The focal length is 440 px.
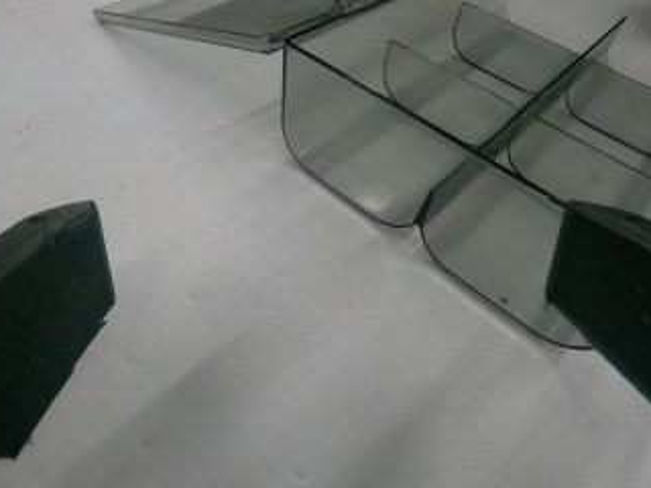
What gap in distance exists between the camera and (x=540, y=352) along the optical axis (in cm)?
13.1

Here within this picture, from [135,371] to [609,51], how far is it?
0.952 feet

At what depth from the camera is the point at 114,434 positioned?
3.97 inches

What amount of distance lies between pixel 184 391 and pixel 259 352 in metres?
0.021

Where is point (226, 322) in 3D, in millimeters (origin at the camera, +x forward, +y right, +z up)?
(122, -28, -22)

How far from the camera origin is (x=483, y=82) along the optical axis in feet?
0.709

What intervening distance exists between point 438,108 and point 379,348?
0.120 metres

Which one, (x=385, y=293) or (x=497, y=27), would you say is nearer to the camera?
(x=385, y=293)

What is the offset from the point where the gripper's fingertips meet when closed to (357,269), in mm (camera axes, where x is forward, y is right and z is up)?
(31, 9, -13)

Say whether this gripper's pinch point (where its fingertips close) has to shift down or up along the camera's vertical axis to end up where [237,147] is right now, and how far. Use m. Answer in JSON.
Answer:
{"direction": "up", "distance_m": 0.032}

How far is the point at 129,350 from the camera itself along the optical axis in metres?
0.113

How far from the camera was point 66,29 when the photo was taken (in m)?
0.198

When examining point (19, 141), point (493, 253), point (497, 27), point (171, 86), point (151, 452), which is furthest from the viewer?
point (497, 27)

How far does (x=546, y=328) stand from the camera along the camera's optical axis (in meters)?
0.135

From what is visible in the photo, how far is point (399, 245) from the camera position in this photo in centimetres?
14.8

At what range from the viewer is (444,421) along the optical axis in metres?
0.114

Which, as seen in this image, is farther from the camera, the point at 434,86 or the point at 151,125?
the point at 434,86

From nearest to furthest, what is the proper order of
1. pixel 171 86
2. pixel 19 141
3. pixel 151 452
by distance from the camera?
pixel 151 452 → pixel 19 141 → pixel 171 86

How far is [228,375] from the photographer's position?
113 millimetres

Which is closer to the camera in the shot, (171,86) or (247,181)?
(247,181)

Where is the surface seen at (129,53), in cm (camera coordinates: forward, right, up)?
(19.3, -8.8, 8.5)

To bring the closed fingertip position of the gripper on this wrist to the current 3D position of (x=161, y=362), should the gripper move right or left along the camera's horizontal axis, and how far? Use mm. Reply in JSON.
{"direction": "left", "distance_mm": 43}

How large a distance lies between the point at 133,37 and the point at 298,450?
0.193 meters

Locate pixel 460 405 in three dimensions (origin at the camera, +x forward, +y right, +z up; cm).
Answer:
(11.8, 3.6, -4.3)

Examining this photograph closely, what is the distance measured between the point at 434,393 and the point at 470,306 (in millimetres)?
32

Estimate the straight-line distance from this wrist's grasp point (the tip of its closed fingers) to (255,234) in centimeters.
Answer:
4.1
